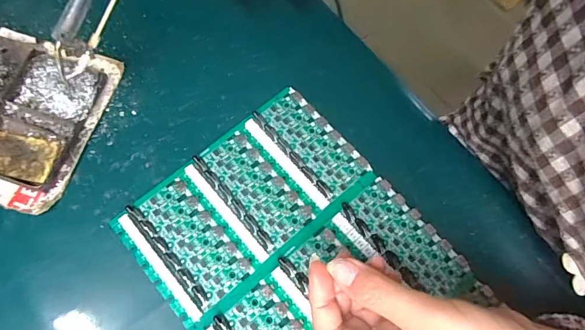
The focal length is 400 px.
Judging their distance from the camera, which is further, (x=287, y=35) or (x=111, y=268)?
(x=287, y=35)

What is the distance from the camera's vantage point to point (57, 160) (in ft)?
1.009

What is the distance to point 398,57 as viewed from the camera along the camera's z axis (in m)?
1.390

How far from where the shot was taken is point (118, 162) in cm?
32.0

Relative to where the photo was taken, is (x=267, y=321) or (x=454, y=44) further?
(x=454, y=44)

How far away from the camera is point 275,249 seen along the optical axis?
0.302m

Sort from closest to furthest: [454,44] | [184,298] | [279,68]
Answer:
[184,298] < [279,68] < [454,44]

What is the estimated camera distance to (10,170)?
29.6cm

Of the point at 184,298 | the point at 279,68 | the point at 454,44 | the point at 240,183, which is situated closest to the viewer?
the point at 184,298

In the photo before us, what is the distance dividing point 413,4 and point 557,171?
1.230 m

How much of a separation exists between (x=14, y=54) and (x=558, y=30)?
38.8cm

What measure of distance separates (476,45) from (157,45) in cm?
125.7

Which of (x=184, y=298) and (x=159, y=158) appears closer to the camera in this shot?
(x=184, y=298)

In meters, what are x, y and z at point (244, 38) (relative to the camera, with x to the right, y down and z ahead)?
(-0.046, -0.117, 0.368)

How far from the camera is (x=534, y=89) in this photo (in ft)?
0.778

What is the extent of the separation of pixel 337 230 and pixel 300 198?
38 millimetres

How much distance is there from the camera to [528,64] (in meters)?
0.242

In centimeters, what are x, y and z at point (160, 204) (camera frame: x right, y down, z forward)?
(-10.5, 3.2, 30.7)

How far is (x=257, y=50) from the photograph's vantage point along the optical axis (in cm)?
36.7

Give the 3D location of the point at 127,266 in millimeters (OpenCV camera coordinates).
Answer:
(-125, 77, 292)

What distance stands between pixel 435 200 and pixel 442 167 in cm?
3.0

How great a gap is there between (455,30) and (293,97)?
1.192 m

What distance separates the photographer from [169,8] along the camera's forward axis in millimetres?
369
